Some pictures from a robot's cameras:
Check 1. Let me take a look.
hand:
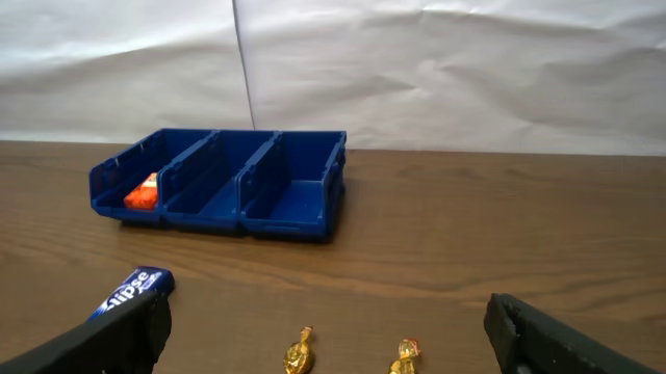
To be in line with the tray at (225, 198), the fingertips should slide 6.2 inches left.
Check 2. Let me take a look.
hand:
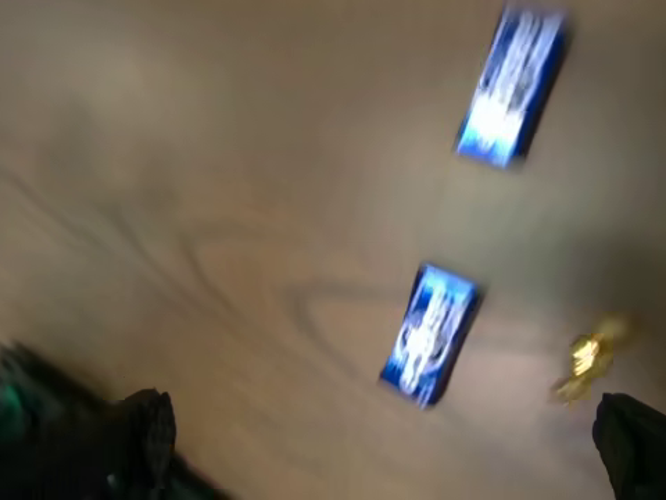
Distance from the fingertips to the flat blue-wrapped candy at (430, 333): 6.5 inches.
